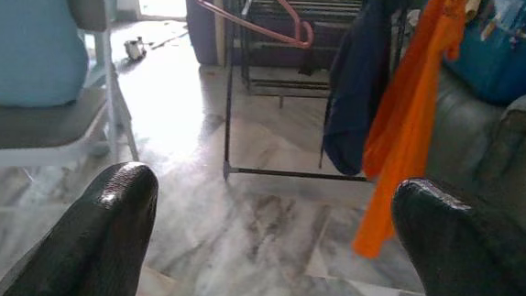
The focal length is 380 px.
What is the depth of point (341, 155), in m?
0.744
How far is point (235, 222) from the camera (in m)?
1.170
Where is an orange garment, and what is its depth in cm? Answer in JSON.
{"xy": [399, 137], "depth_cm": 73.4}
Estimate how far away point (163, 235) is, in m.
1.115
